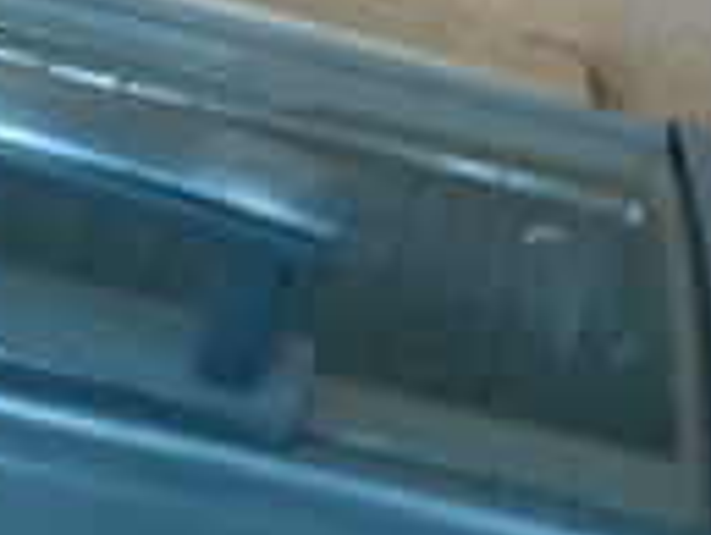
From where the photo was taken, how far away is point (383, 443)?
0.30 meters

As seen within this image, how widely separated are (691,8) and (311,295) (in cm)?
17.1

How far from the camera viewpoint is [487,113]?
432mm

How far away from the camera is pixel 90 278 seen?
1.314 ft

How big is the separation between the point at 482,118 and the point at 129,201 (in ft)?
0.59

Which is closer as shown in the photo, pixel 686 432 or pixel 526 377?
pixel 686 432

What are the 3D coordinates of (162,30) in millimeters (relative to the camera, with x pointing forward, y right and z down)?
(423, -49, -60)

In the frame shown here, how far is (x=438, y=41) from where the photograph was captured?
47.2 cm

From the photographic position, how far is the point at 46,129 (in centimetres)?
26.5

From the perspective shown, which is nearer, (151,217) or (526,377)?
(151,217)

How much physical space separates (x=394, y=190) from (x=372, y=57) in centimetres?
6.2

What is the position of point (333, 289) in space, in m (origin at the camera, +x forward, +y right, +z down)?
(0.400, -0.005, 0.005)

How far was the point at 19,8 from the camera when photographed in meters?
0.42

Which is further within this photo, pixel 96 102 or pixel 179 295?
pixel 179 295

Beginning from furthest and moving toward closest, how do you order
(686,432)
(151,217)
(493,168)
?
1. (493,168)
2. (686,432)
3. (151,217)

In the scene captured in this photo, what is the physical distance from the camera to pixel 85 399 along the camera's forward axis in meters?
0.29

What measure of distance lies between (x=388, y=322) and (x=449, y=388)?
2.2 centimetres

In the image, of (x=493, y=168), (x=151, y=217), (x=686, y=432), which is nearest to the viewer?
(x=151, y=217)

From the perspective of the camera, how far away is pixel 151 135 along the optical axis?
0.881 feet

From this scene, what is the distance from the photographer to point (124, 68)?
425 millimetres

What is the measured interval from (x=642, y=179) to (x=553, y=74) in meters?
0.08

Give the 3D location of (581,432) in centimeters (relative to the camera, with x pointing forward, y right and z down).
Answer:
(40.2, 5.3, 3.9)
